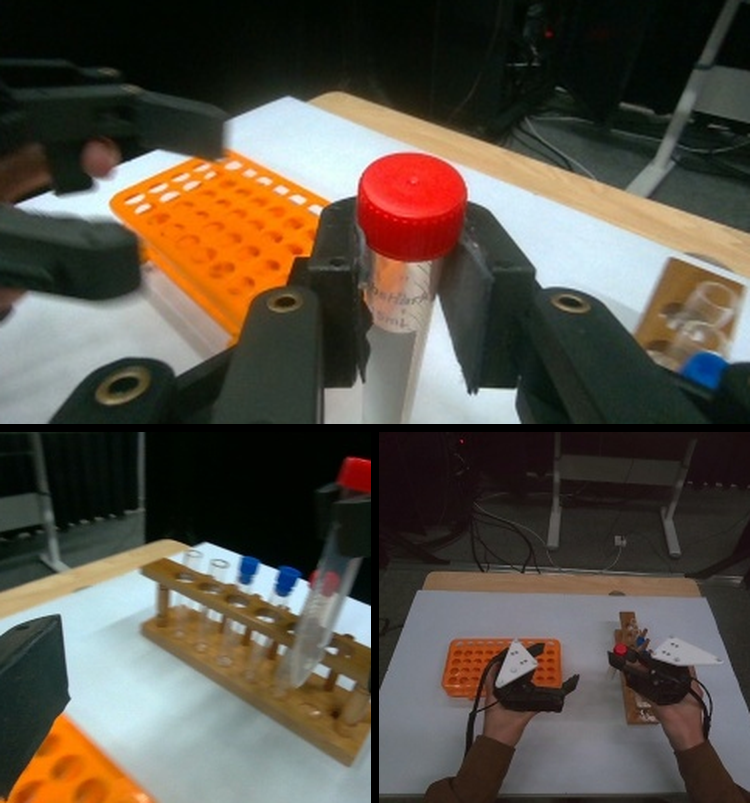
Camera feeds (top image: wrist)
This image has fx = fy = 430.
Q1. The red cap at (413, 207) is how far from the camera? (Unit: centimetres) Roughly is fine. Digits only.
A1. 7

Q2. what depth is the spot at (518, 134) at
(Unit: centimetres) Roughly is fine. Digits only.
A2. 186

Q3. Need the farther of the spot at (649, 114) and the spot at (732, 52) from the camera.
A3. spot at (649, 114)

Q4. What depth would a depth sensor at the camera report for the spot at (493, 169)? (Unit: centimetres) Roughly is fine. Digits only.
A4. 52

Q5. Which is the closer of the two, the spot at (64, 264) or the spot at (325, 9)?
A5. spot at (64, 264)

